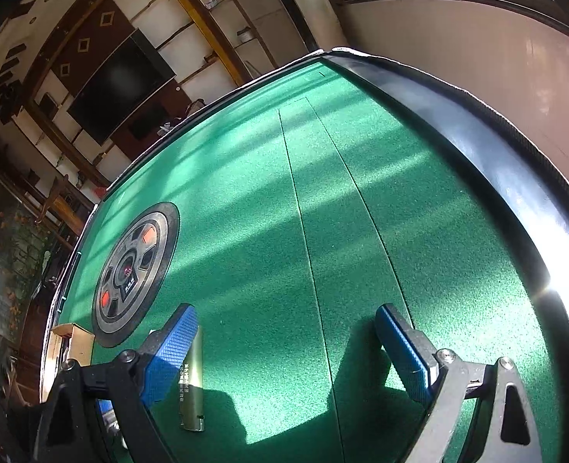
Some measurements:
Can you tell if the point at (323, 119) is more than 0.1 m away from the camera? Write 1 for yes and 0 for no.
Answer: 1
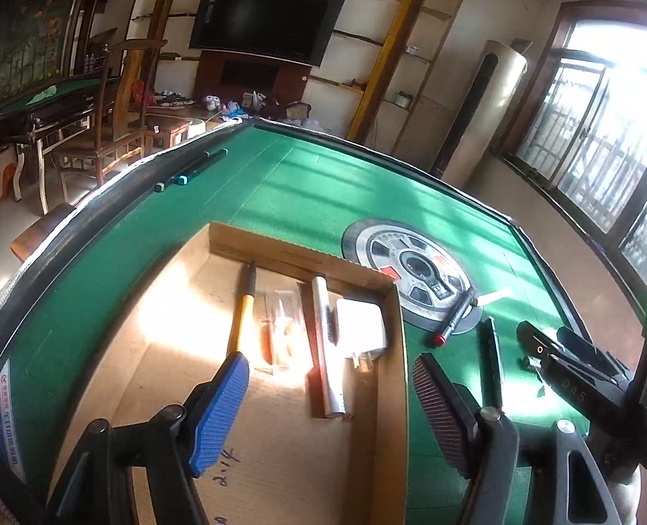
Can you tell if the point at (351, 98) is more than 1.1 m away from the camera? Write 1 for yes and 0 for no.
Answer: 1
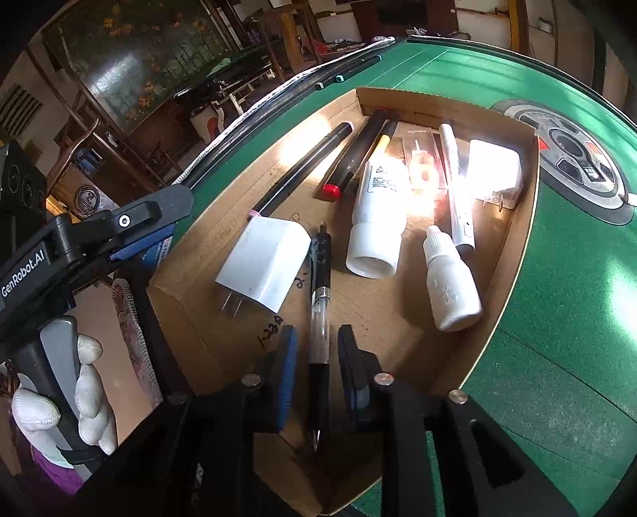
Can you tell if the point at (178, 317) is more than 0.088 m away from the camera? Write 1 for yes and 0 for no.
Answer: 1
